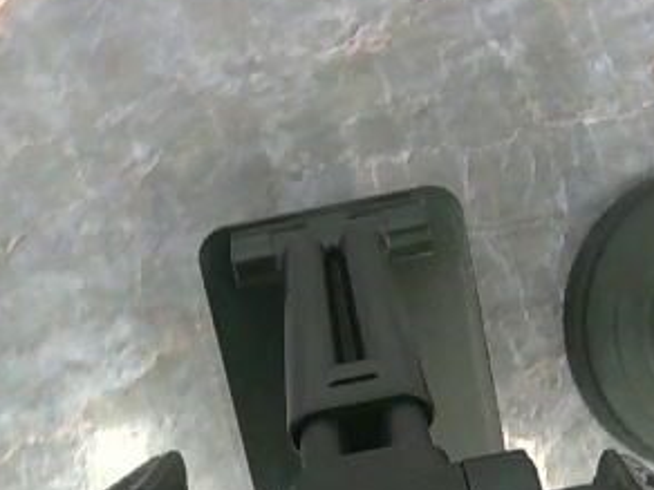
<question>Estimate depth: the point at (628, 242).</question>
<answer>Estimated at 29.6 cm.</answer>
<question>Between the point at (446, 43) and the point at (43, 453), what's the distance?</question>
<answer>Roughly 19.4 cm in a straight line.</answer>
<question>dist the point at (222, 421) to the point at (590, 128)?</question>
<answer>Close to 16.5 cm.</answer>
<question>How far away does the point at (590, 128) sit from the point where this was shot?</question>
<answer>About 31.3 cm.</answer>
